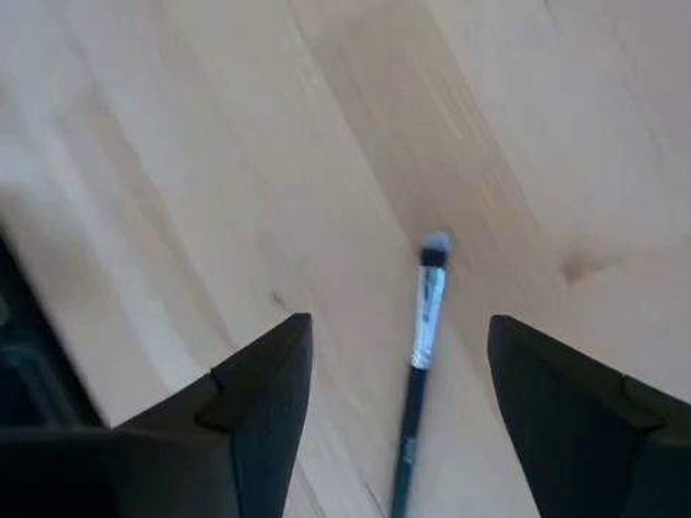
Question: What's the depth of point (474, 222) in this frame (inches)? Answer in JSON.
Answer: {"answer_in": 7.1}

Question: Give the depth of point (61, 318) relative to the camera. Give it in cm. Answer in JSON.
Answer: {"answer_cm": 24.6}

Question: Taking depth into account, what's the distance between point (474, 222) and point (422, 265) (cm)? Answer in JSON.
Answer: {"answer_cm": 2.6}

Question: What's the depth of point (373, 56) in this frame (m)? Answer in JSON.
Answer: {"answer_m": 0.181}

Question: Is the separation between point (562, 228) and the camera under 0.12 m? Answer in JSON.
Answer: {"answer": false}

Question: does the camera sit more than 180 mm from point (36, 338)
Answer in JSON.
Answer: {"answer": true}

